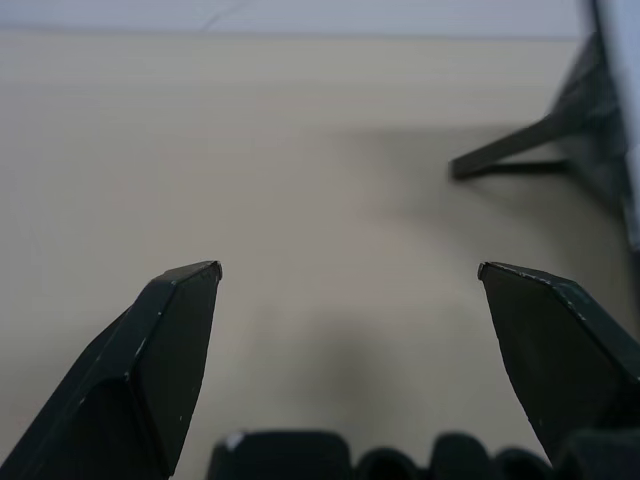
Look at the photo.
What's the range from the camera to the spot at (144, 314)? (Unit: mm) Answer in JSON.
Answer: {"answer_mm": 67}
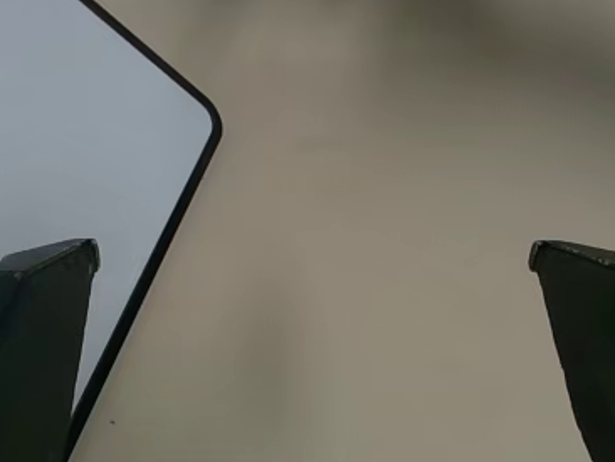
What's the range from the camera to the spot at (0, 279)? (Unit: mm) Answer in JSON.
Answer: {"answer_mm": 74}
